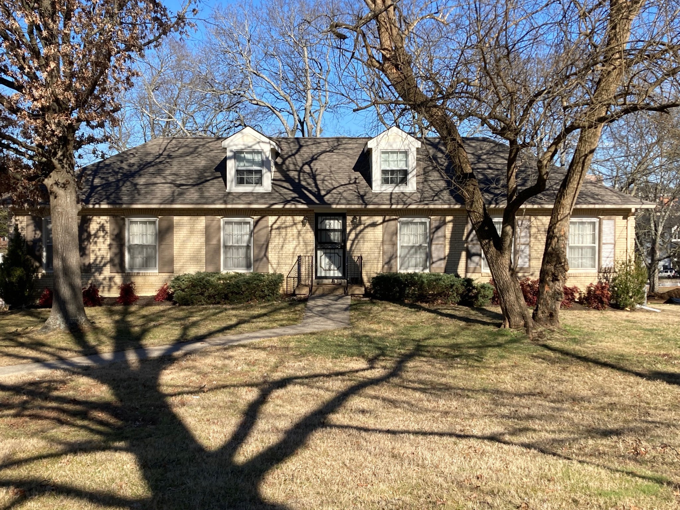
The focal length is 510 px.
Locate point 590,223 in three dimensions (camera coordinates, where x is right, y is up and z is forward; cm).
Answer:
(835, 106, 1694)

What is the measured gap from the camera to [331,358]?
8.89 meters

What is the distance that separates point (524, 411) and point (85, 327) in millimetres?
9603

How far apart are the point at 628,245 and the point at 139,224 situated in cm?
1614

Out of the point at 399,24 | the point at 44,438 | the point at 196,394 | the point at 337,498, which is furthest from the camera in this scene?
the point at 399,24

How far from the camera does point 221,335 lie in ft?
35.8

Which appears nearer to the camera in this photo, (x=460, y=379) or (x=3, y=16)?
(x=460, y=379)

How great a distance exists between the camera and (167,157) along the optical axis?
736 inches

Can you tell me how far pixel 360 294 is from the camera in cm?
1608

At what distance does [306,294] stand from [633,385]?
32.6 feet

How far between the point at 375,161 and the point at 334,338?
8.16 metres

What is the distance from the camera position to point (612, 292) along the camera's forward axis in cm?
1599

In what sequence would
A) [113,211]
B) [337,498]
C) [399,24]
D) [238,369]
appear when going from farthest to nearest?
1. [113,211]
2. [399,24]
3. [238,369]
4. [337,498]

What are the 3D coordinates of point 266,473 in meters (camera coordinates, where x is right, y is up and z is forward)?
(-0.64, -1.90, 4.42)

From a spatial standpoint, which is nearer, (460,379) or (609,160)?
(460,379)

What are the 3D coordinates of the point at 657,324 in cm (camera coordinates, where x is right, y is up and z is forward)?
(807, -177, 1291)

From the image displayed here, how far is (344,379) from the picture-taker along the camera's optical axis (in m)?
7.60

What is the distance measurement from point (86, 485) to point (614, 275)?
16.8 m

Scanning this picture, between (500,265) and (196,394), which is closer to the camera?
(196,394)

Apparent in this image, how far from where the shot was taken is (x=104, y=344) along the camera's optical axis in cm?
1010

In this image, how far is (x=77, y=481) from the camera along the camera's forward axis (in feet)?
14.0

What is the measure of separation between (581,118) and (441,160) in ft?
31.1

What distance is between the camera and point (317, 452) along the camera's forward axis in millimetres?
4910
